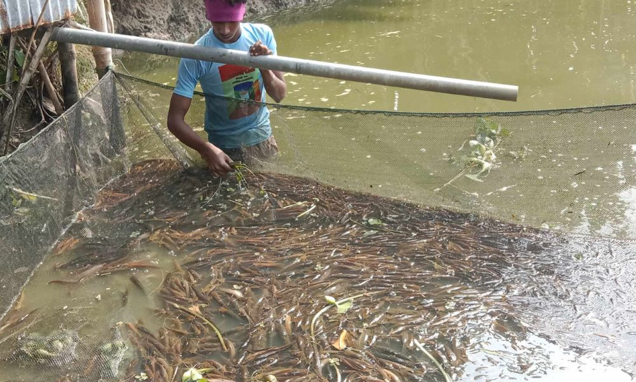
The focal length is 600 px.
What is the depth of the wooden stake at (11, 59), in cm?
331.4
